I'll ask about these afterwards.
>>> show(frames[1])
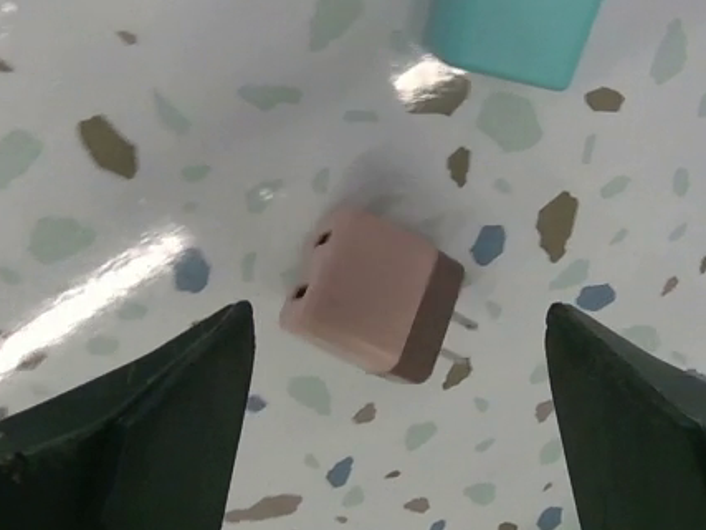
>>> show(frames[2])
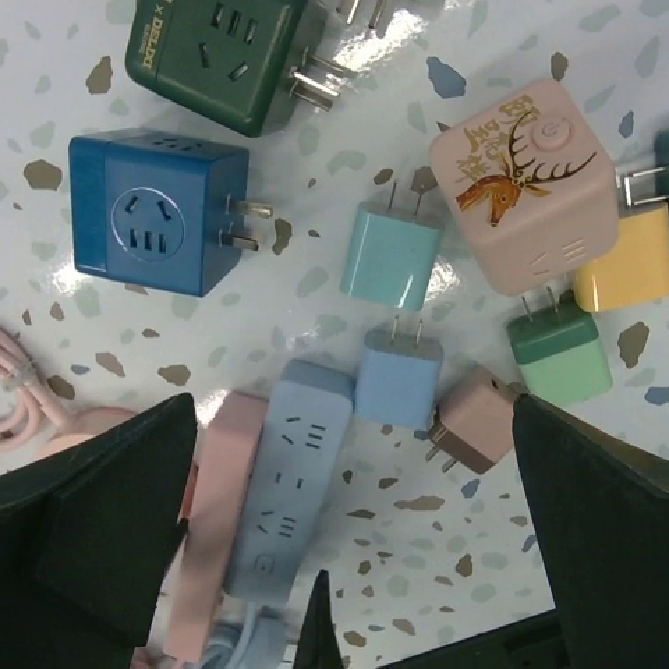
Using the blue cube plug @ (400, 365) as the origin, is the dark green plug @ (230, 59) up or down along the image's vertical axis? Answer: up
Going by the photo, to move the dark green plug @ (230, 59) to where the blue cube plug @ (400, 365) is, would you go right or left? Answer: right
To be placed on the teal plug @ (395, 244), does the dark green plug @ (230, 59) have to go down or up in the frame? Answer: down
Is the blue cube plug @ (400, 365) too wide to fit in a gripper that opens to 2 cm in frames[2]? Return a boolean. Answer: True
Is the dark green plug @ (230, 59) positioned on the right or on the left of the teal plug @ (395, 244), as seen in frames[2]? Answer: left
